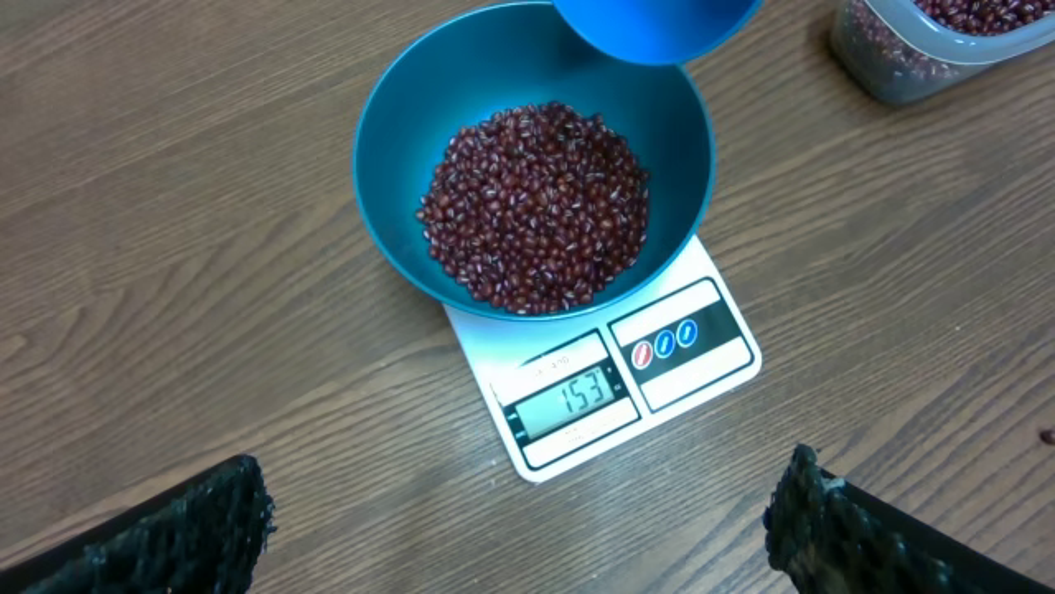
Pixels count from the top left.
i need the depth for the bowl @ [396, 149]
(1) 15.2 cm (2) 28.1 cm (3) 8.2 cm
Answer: (2) 28.1 cm
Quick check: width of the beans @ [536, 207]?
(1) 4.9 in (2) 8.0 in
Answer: (1) 4.9 in
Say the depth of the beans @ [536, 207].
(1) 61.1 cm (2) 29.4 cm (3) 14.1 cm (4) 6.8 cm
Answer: (2) 29.4 cm
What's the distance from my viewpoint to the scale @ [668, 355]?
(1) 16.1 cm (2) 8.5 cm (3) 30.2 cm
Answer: (3) 30.2 cm
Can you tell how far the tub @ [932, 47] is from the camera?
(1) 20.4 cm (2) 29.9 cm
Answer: (2) 29.9 cm
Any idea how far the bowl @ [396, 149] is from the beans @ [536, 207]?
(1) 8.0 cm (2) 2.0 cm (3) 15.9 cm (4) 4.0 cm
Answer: (1) 8.0 cm
